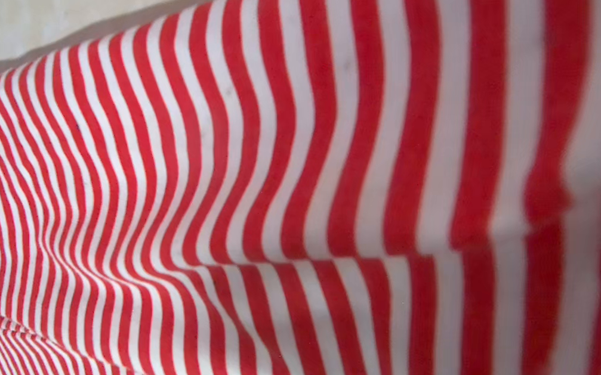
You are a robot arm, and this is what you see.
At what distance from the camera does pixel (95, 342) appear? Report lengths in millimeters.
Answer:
I'd say 135 millimeters.
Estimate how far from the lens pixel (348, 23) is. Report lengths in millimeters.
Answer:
Somewhere near 83 millimeters.
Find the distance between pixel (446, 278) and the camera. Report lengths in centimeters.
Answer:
Somewhere near 8.3 centimeters.
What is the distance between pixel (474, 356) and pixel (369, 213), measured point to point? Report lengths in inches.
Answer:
It's about 1.3 inches.
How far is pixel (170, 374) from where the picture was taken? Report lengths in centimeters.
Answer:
Close to 11.8 centimeters.
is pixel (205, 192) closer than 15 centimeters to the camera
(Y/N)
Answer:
Y.
